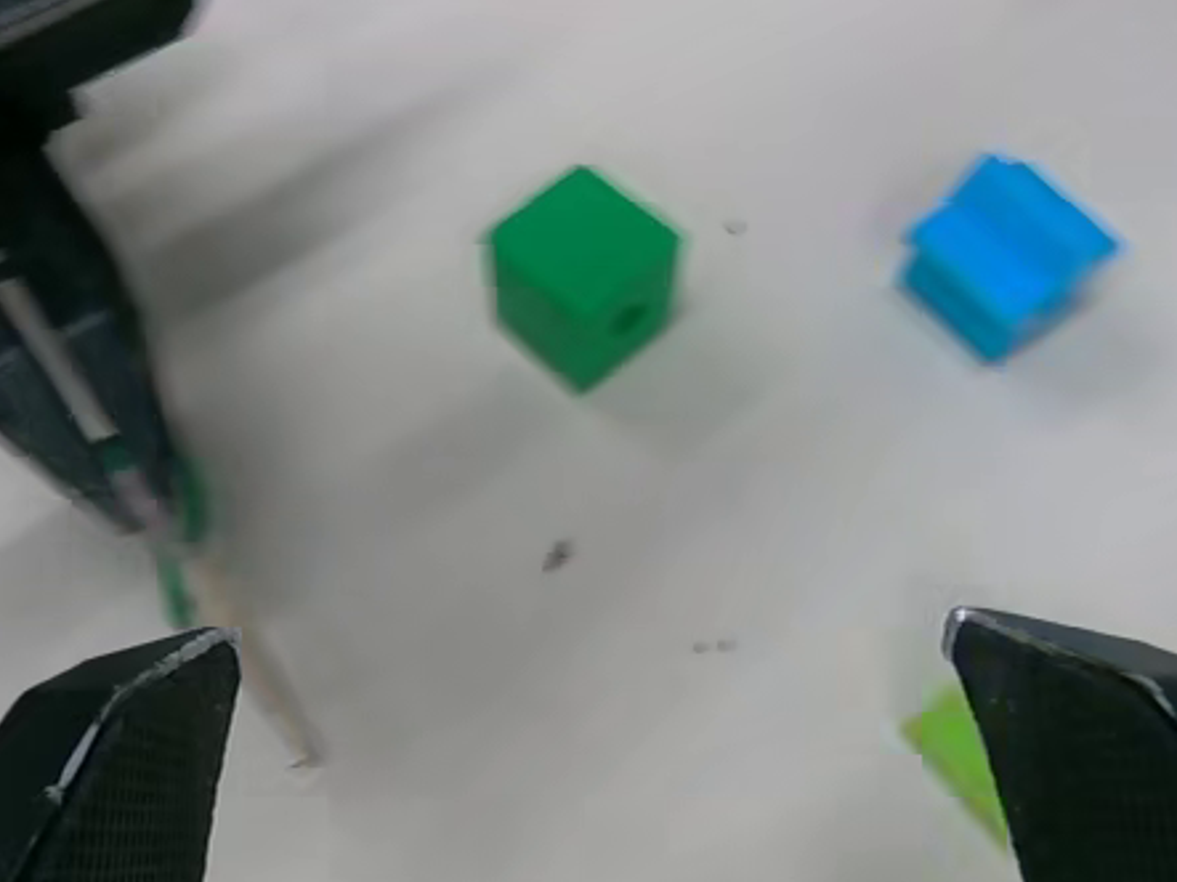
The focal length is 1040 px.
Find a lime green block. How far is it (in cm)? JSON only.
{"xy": [583, 266], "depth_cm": 20.8}
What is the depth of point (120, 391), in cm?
15.6
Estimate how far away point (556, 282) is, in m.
0.206
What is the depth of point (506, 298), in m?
0.222
